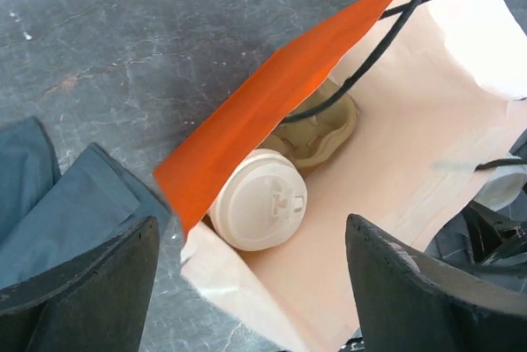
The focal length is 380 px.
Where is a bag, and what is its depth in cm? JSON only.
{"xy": [446, 112], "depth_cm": 29.5}
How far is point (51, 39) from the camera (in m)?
0.39
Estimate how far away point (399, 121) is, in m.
0.35
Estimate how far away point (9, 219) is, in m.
0.38
